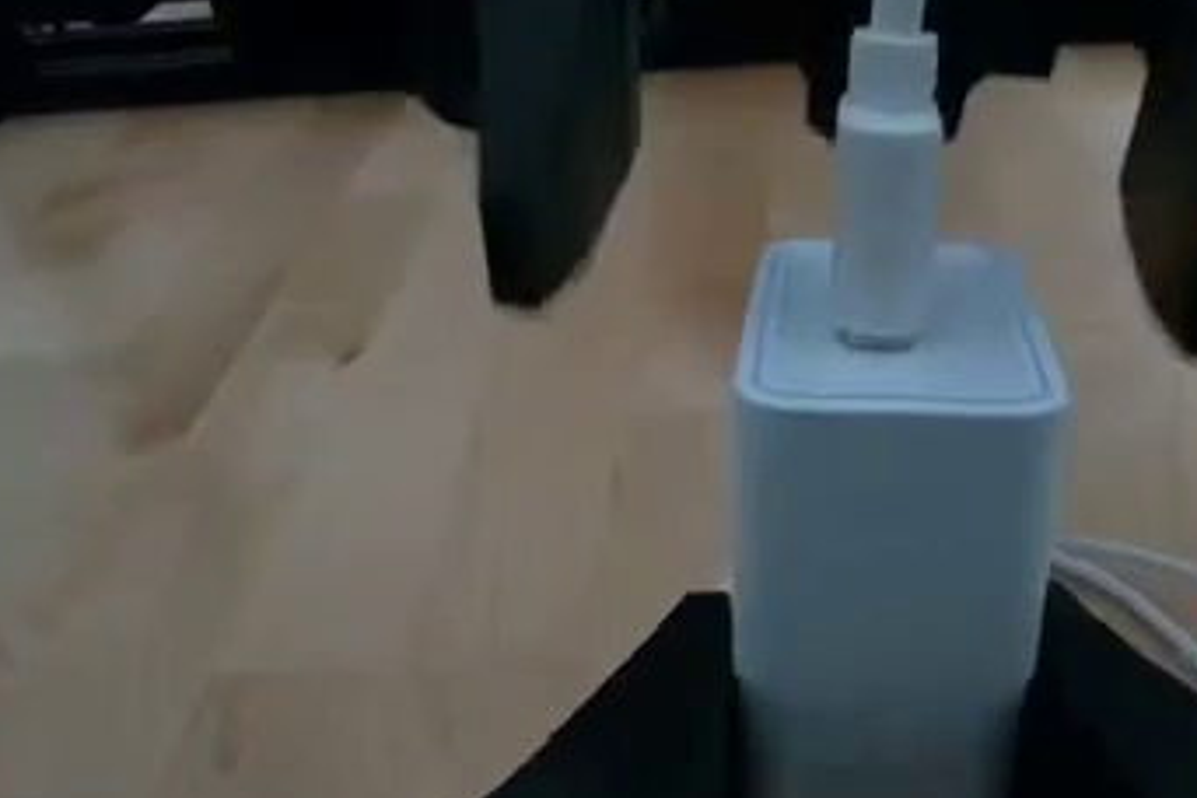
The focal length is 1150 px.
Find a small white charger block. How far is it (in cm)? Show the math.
Pixel: (894, 439)
Edges: (735, 568), (1043, 580)
Size in pixels = √((1043 - 735)² + (580 - 568)²) = 308 px
Real size ≈ 2.2 cm
Depth = focal length · real size / size in pixels = 1150 · 2.2 / 308 = 8.2 cm
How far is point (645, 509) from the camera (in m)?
0.29
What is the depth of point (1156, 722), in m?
0.08
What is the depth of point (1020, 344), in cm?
8.3
